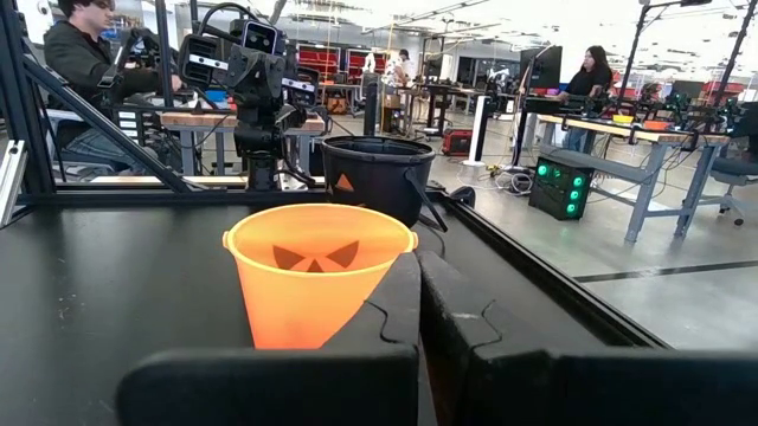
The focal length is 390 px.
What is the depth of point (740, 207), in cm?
363.1
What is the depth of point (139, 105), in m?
2.001
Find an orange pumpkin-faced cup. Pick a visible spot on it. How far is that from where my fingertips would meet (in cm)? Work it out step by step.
Where the fingertips would meet: at (415, 276), depth ≈ 10.9 cm
Orange pumpkin-faced cup: at (316, 252), depth ≈ 38.0 cm
Forward = object depth - fingertip depth = 38.0 - 10.9 = 27.1 cm
Right of the fingertips ≈ -7.1 cm
Down from the fingertips ≈ 2.3 cm
Straight-line distance = √(forward² + right² + down²) = √(27.1² + (-7.1)² + 2.3²) = 28.1 cm
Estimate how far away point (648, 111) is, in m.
3.160
